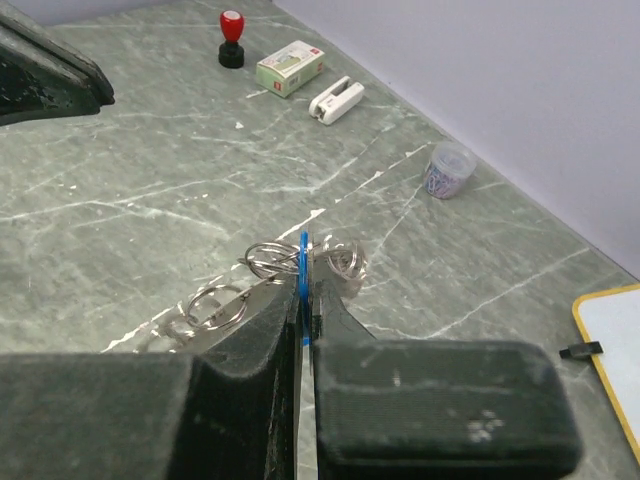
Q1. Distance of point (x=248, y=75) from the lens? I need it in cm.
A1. 62.3 centimeters

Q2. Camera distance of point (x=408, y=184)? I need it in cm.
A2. 55.7 centimeters

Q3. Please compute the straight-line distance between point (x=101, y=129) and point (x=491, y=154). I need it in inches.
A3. 22.5 inches

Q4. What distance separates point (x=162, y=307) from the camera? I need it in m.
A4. 0.387 meters

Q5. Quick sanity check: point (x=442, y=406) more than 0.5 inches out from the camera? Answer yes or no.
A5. yes

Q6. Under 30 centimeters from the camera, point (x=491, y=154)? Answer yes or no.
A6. no

